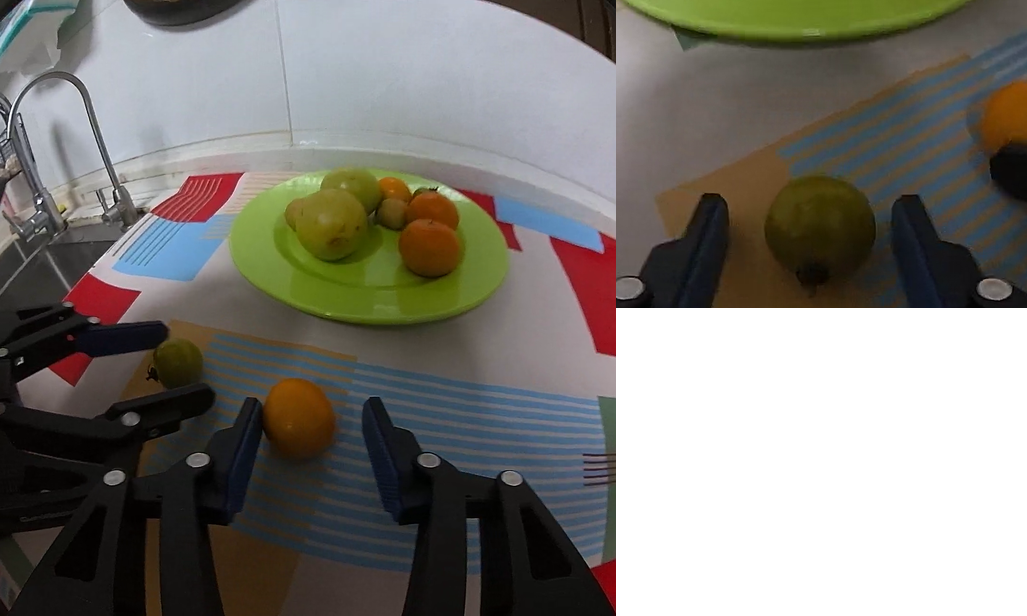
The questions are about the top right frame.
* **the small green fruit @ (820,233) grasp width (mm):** 28
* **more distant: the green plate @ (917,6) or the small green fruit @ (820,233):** green plate
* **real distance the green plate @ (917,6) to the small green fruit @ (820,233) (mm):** 96
